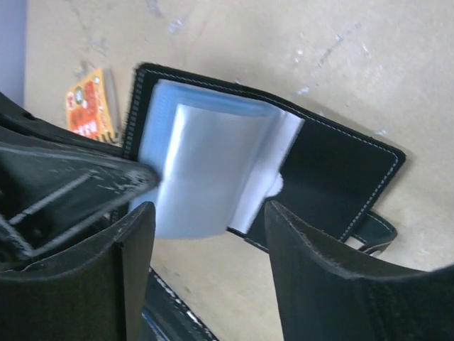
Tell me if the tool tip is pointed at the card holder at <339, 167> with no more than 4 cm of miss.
No
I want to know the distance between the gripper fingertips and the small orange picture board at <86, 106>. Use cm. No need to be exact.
28
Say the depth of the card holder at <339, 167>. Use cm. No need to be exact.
18
